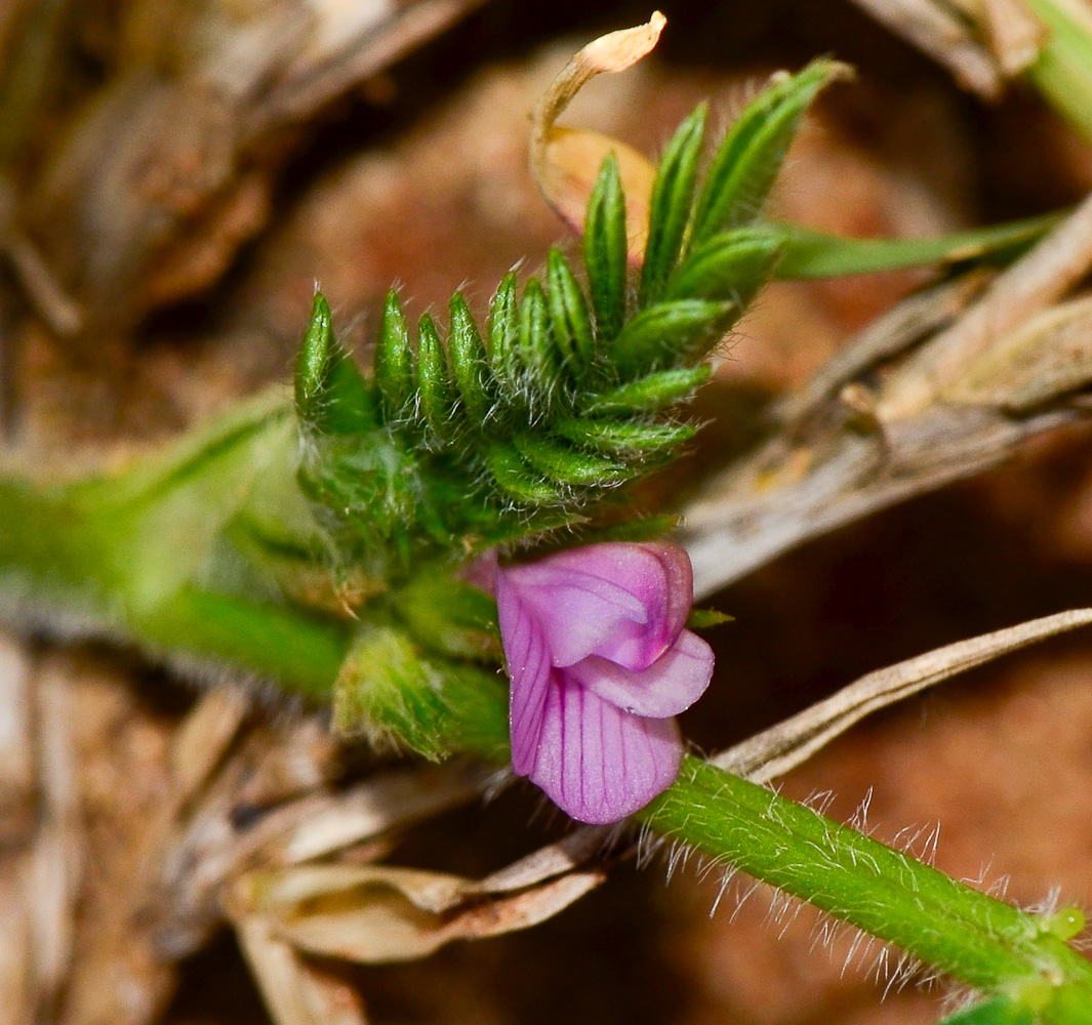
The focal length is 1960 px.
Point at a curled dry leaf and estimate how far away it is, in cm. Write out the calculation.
Location: (390, 907)
Endpoints: (230, 910), (603, 877)
Size in the image = sqrt((603 - 230)^2 + (910 - 877)^2) = 374 px
Physical size ≈ 1.1 cm
Distance = focal length * physical size / size in the image = 1960 * 1.1 / 374 = 5.8 cm
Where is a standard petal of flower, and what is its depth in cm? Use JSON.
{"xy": [523, 674], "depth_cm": 4.5}
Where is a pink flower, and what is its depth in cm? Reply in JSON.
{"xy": [600, 671], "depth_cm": 4.7}
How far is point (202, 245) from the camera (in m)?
0.067
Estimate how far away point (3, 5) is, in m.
0.064
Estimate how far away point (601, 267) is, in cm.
4.5
